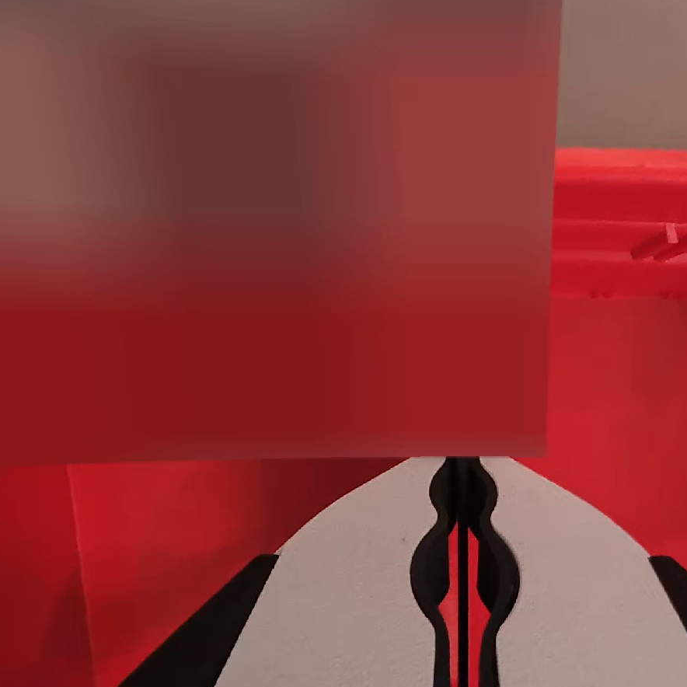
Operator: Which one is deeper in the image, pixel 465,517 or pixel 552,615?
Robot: Probably pixel 465,517.
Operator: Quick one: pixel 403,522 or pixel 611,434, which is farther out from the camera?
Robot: I think pixel 611,434.
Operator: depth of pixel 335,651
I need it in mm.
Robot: It's 74 mm away.
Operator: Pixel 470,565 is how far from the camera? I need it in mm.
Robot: 214 mm or so.
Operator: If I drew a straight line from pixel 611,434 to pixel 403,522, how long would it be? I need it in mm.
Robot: Somewhere around 127 mm.
